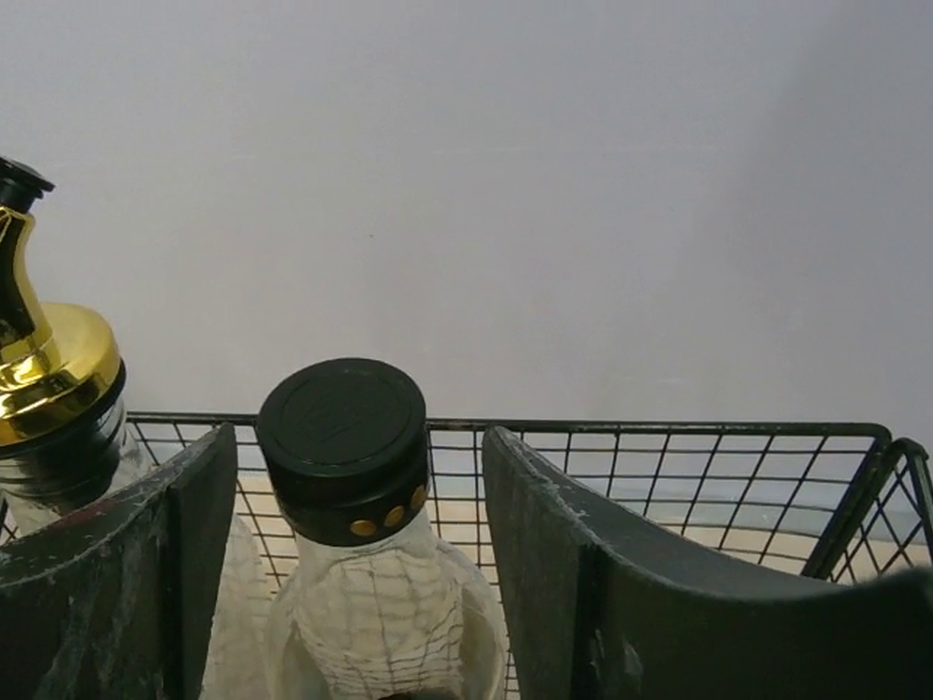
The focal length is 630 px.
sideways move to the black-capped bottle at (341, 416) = Left 0.1 in
